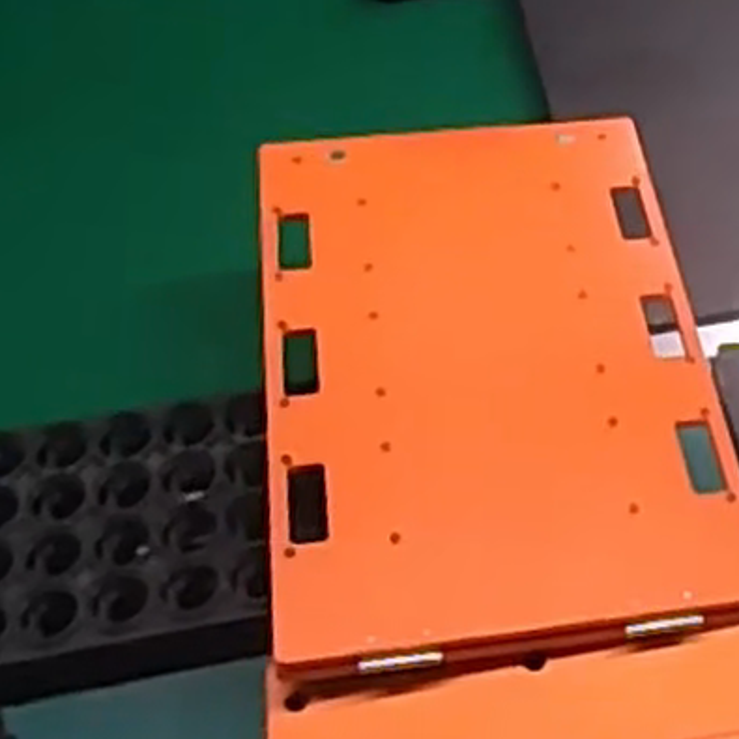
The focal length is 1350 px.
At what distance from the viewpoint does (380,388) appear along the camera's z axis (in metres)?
0.493

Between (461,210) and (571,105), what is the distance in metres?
0.145

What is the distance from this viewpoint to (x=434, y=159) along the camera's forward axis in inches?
22.25

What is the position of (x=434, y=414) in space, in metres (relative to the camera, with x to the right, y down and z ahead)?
(0.024, 0.016, 0.485)

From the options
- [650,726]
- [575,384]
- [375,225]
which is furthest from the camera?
[375,225]

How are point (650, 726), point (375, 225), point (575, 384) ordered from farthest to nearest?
1. point (375, 225)
2. point (575, 384)
3. point (650, 726)

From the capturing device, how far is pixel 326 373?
49.8 cm

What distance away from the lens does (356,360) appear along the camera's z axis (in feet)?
1.643

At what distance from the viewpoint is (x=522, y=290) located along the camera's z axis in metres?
0.517

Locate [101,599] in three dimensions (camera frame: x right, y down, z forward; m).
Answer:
(-0.089, 0.077, 0.495)

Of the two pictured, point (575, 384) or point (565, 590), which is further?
point (575, 384)

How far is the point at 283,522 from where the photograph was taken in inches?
18.30

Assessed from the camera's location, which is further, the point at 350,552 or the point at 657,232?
the point at 657,232

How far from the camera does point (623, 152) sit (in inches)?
22.10

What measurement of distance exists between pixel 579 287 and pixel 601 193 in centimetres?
5.1

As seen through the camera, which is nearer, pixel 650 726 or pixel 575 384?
pixel 650 726

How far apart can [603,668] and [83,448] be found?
216 mm

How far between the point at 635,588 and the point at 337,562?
3.78 inches

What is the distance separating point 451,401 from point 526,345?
0.122 feet

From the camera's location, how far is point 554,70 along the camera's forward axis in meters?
0.679

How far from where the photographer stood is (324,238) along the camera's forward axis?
538 millimetres

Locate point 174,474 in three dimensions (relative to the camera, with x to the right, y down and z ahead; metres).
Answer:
(-0.070, 0.037, 0.523)

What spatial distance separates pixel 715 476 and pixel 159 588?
19.6 centimetres
